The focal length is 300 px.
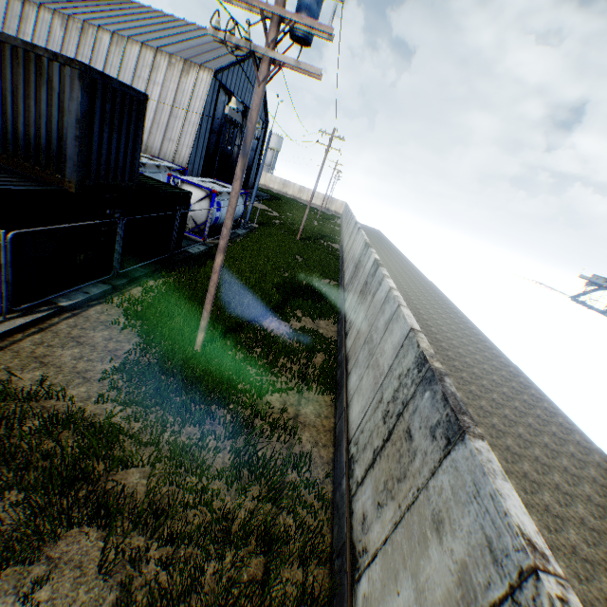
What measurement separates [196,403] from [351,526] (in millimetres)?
3739

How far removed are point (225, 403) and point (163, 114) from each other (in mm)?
32477

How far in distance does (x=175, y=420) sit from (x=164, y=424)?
0.23 meters

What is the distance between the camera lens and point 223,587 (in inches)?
165

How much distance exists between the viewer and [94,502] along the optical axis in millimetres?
4605

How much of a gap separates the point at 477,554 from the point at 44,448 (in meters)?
6.49

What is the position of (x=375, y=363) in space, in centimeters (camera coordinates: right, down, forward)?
(156, 132, 663)

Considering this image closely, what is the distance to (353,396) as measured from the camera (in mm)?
7355

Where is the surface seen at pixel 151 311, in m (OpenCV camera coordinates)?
(-4.64, 0.25, 9.25)

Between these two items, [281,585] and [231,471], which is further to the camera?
[231,471]

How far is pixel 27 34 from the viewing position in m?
28.8

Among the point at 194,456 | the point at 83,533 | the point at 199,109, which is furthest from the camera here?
the point at 199,109

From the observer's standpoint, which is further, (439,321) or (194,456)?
(439,321)

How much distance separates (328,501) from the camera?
18.4 ft

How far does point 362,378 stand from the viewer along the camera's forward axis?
712cm

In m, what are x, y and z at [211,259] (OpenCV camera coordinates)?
(-4.73, -2.28, 15.70)

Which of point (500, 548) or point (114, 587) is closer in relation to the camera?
point (500, 548)

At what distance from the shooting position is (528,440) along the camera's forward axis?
10719mm

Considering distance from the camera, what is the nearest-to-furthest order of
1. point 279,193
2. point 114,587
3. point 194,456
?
point 114,587
point 194,456
point 279,193

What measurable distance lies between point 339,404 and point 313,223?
128 ft

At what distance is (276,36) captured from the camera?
5906mm

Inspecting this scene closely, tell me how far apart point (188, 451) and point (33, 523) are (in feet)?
7.30

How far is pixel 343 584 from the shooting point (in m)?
4.29
